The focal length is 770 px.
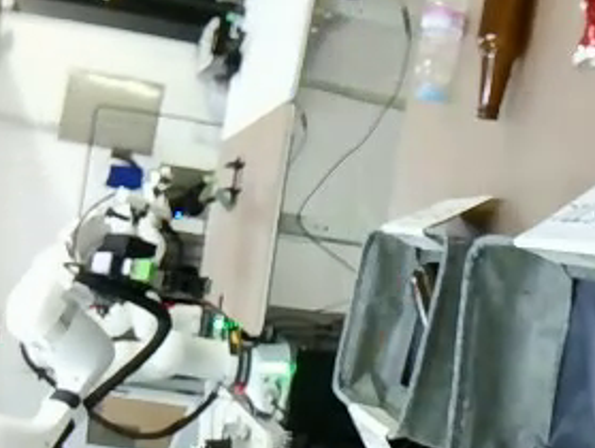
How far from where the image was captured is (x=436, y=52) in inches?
39.86

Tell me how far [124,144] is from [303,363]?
396.5 centimetres

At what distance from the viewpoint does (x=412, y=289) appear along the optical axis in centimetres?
99.2

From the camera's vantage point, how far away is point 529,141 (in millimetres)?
804

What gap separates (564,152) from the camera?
0.73 m

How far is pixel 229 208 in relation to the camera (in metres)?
2.61

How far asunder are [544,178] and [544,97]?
0.09 metres

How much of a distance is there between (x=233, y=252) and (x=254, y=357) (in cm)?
41.7

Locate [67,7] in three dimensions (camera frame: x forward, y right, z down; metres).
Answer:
(5.588, -1.767, -1.640)

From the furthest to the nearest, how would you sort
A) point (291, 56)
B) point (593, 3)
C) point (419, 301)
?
point (291, 56) → point (419, 301) → point (593, 3)

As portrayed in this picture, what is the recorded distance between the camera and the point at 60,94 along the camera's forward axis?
556.2 cm

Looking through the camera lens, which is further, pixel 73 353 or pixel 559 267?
pixel 73 353

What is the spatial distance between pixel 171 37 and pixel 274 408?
419.7cm

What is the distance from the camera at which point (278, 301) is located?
2.24 metres

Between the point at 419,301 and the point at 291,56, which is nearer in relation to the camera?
the point at 419,301

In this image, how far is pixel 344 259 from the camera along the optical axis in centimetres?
218.9

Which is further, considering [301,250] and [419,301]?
[301,250]

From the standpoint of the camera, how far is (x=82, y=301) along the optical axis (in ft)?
3.52

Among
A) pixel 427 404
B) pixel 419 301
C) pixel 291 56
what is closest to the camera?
pixel 427 404

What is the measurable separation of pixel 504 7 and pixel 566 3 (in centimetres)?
8.4

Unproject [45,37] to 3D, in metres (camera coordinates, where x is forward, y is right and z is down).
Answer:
(5.540, -1.906, -1.403)

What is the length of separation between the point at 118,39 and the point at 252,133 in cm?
357.0

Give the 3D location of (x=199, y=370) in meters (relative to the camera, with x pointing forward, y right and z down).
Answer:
(2.035, -0.266, 0.384)
